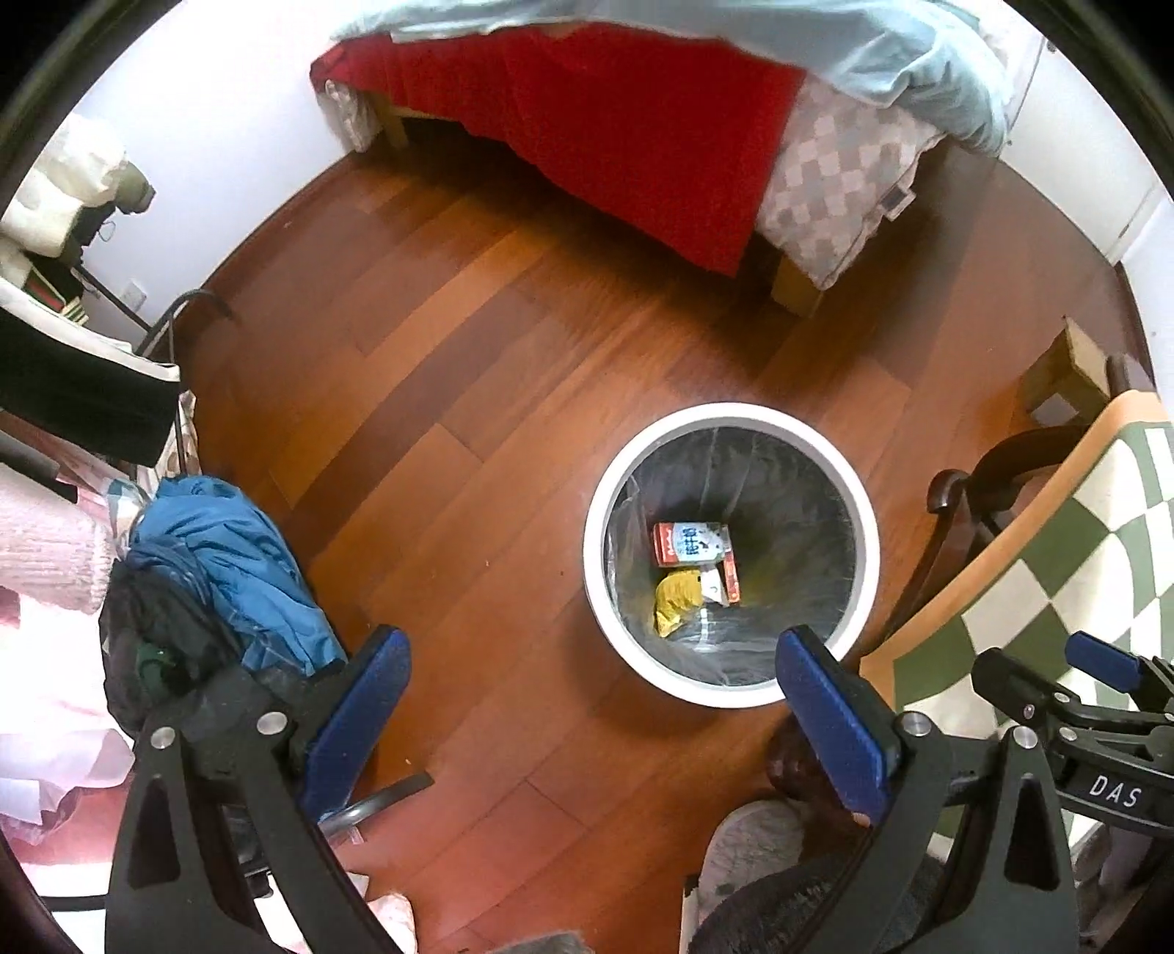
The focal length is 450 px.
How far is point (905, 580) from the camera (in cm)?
55.7
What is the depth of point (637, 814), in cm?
50.1
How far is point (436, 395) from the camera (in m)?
0.723
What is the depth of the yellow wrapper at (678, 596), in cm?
55.1
